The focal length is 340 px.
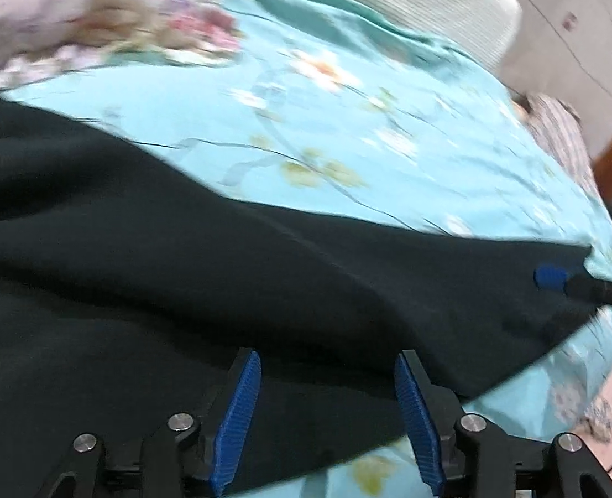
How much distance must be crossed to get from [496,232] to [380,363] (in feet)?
0.746

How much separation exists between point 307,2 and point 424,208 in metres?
0.384

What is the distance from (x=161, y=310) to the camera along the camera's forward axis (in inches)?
5.59

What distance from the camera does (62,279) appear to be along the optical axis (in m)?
0.129

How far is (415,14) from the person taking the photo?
56.8cm

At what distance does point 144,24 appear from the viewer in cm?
27.8

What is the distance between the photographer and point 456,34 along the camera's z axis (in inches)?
25.81

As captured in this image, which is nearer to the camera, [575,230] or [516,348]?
[516,348]

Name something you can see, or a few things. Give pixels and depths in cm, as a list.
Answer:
- black pants (157, 296): 13.9 cm

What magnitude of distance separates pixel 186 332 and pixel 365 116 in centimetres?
31.7

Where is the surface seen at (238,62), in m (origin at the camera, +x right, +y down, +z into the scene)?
(-0.081, -0.216, 0.348)

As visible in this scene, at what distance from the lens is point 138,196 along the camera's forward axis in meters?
0.158

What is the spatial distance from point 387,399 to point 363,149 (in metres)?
0.238

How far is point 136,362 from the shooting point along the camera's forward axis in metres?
0.131

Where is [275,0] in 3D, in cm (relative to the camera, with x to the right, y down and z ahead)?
(-5.1, -36.8, 40.8)

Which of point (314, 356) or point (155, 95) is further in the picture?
point (155, 95)

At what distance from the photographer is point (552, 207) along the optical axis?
17.44 inches

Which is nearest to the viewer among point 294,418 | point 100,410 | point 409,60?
point 100,410
